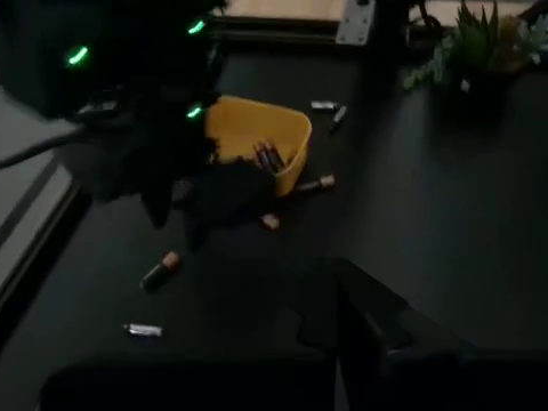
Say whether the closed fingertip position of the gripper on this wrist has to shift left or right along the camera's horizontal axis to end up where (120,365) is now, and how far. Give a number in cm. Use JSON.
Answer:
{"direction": "left", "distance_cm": 3.1}

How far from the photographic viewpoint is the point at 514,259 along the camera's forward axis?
15.00 inches

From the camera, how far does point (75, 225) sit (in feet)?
1.58

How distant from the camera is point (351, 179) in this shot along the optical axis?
0.47 meters

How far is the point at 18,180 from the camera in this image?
1.76 m

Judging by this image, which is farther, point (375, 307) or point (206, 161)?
point (206, 161)

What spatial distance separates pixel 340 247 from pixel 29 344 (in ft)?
1.15

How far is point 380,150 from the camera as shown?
0.49 metres

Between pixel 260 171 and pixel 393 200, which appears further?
pixel 393 200

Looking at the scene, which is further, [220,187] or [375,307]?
[220,187]

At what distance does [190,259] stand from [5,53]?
0.903 ft

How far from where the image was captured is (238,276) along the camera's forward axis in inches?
16.25

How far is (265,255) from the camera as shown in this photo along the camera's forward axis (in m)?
0.42

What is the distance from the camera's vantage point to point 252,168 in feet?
0.97

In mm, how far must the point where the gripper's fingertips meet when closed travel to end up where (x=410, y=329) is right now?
47

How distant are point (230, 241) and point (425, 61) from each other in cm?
42.5

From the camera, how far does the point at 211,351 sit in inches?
14.63

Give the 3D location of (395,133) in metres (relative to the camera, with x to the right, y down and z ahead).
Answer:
(0.169, -0.100, 0.503)

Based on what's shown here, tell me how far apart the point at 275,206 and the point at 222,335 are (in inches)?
6.45

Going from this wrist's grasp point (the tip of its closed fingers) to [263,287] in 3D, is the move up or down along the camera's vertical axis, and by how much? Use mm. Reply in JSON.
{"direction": "down", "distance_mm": 69}

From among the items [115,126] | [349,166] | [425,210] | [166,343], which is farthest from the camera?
[349,166]

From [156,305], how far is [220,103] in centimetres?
26.5

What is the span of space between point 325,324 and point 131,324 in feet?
1.26

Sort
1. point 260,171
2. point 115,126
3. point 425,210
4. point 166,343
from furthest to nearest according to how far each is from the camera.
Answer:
point 425,210
point 166,343
point 260,171
point 115,126

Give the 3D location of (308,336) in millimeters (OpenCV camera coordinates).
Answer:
(6, 22, 61)

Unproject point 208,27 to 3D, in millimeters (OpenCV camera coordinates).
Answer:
(-44, -120, 254)

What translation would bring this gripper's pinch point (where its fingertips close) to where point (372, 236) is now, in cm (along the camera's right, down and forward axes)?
(9.7, 1.6, 31.0)
